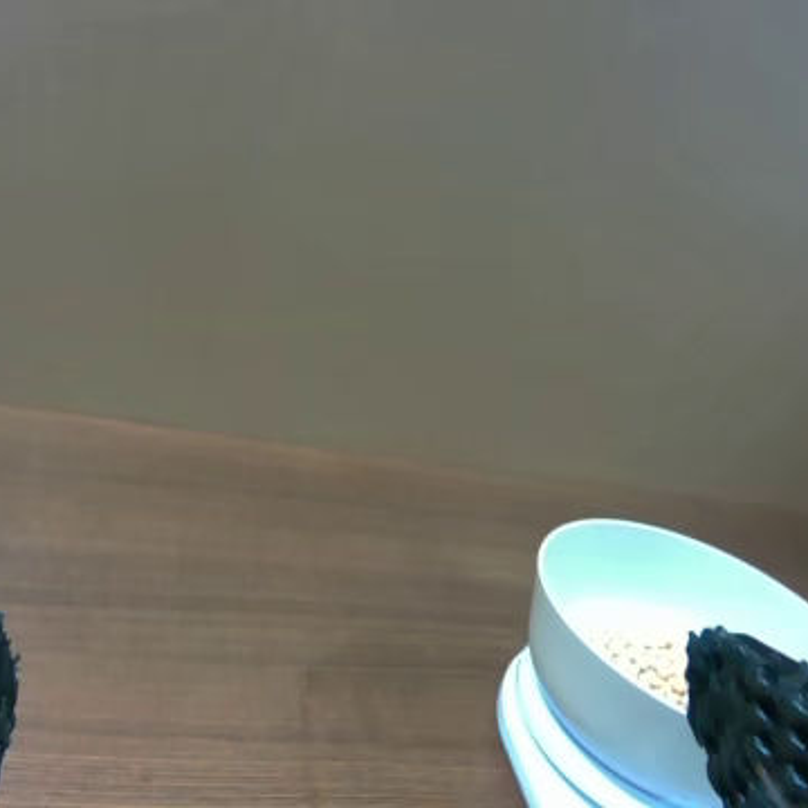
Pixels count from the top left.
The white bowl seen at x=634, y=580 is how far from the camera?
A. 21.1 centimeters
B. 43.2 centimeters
B
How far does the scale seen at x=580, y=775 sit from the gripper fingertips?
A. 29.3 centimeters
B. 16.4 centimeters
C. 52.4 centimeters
A
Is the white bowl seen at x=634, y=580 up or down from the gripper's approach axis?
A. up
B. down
B
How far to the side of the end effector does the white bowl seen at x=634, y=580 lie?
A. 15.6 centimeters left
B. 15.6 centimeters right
B
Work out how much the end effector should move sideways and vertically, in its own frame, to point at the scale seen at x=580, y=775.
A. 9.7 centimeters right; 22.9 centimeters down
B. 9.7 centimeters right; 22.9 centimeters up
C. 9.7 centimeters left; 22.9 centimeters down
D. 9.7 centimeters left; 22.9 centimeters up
A
